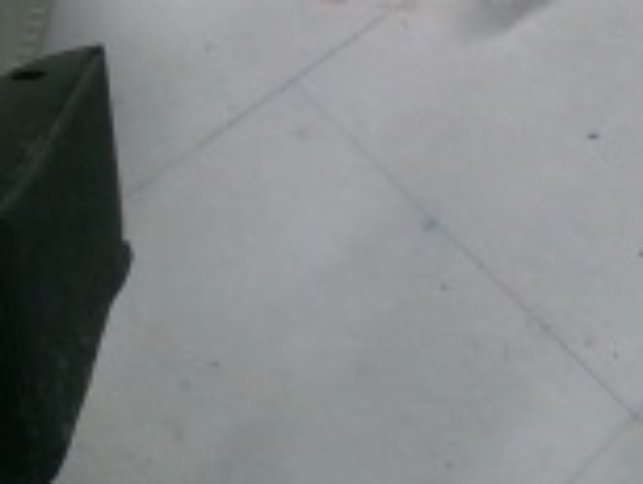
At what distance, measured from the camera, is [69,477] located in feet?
0.52

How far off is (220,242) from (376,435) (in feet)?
0.15

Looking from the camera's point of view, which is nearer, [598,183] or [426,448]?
[426,448]

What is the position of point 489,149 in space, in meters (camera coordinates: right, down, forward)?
(0.034, -0.019, 0.184)

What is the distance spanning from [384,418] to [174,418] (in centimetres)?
3.7

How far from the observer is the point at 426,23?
0.648ft

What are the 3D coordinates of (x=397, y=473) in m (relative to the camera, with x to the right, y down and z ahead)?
(0.013, 0.039, 0.157)

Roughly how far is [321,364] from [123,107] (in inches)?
2.68

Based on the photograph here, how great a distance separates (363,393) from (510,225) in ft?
0.14

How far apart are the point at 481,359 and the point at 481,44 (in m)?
0.07

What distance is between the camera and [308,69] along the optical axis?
19.2 centimetres

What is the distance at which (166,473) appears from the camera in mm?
157

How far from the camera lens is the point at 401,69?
0.19 meters

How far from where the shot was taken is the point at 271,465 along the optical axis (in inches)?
6.22

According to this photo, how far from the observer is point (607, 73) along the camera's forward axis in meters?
0.19

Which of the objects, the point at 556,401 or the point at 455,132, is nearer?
the point at 556,401

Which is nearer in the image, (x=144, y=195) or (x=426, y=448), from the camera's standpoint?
(x=426, y=448)

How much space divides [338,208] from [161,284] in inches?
1.45

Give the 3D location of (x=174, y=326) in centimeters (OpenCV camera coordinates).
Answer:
(-2.7, 1.5, 16.8)

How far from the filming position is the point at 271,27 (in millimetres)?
197

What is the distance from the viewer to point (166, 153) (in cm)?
18.4
